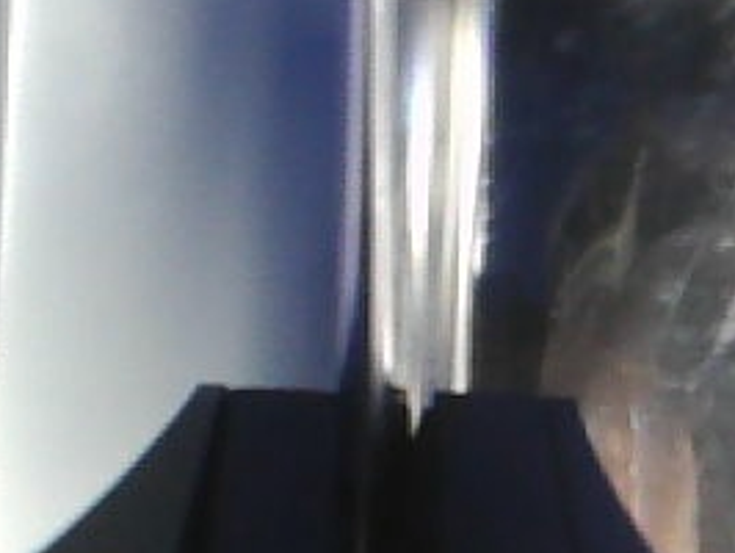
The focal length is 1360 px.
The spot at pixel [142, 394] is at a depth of 16.3 cm.
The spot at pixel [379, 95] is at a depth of 14.7 cm.
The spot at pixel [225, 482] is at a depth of 10.0 cm.
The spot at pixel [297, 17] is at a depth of 15.8 cm.
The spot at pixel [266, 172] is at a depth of 16.0 cm.
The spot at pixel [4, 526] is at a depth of 16.2 cm.
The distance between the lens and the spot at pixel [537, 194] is 15.1 cm.
